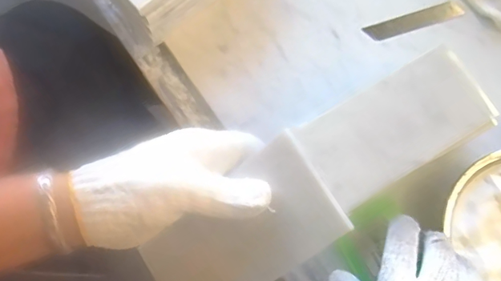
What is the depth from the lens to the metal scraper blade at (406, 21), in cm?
47.0
